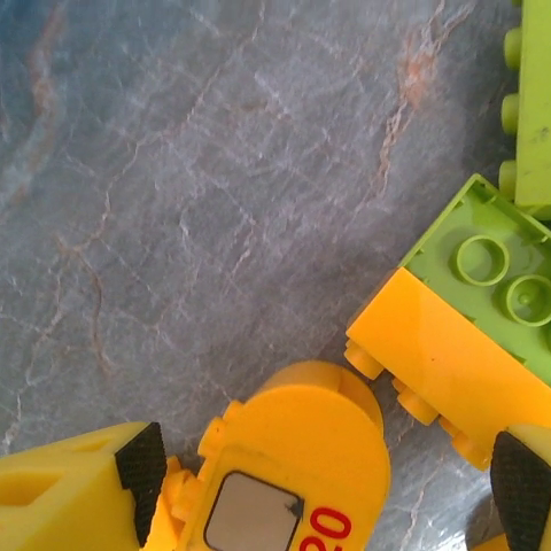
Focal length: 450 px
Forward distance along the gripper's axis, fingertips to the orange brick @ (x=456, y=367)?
Approximately 1.0 centimetres.
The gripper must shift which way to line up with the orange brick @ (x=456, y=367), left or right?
Should be right.
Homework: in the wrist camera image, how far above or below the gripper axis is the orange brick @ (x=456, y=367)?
1.2 centimetres up relative to the gripper axis.
